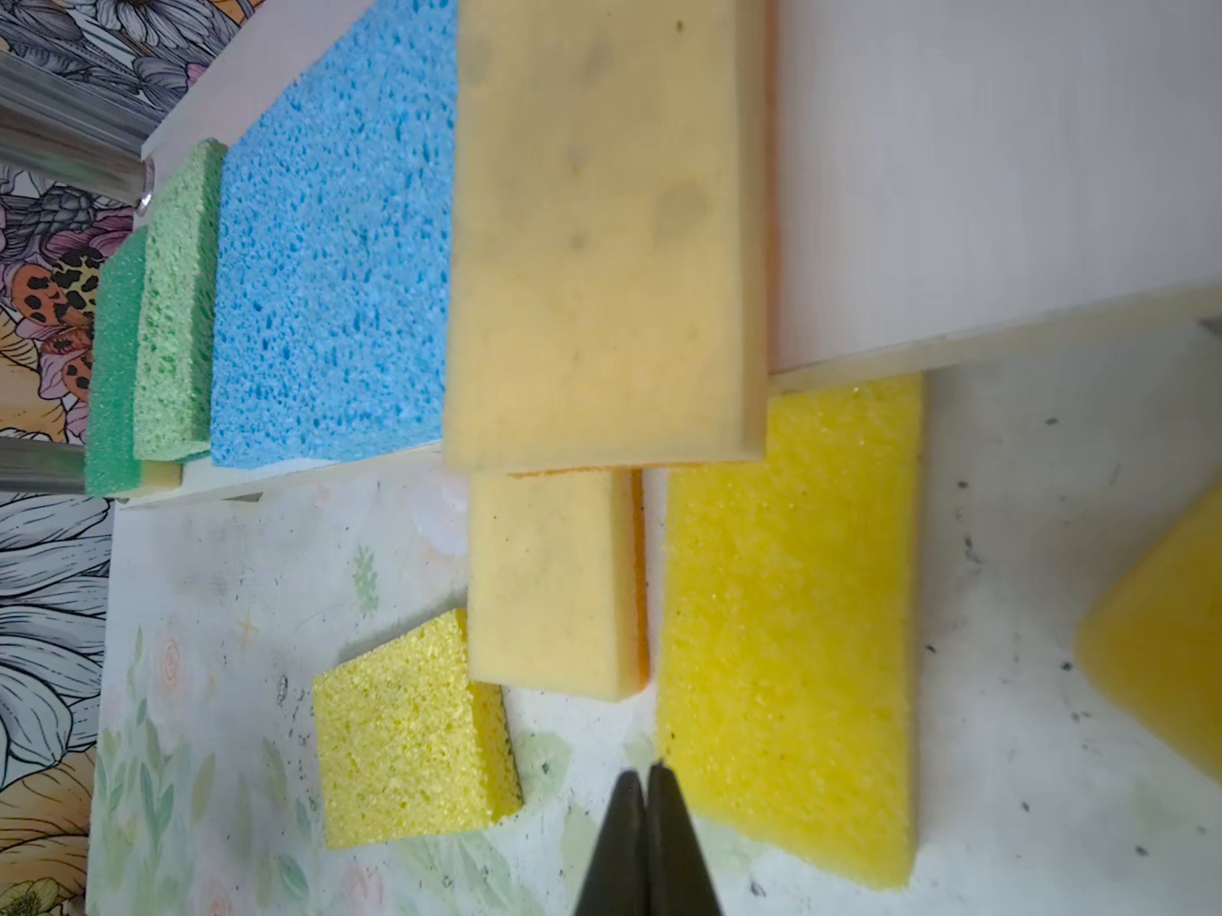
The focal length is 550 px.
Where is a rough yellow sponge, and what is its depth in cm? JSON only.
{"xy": [788, 733], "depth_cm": 14.0}
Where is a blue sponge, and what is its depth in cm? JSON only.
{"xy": [332, 293], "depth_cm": 16.2}
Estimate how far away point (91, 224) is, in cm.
57.5
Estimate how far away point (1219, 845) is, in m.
0.110
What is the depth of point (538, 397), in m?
0.106
